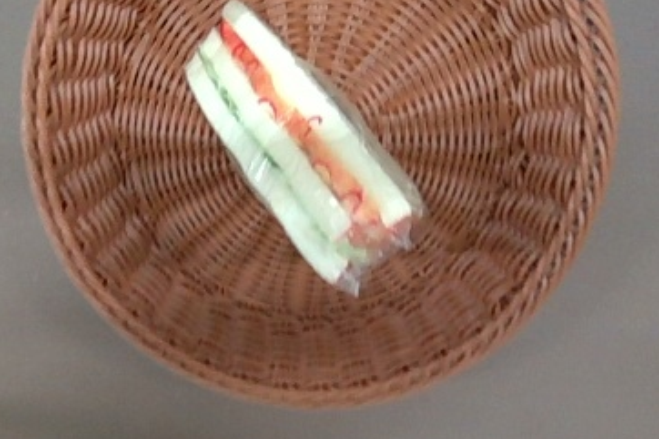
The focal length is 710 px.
If the sandwich were picked up and set down at the basket at pixel 128,245, it would have traveled across the image to the left.
Along the image's vertical axis, the basket at pixel 128,245 is displaced from the sandwich in this direction: down.
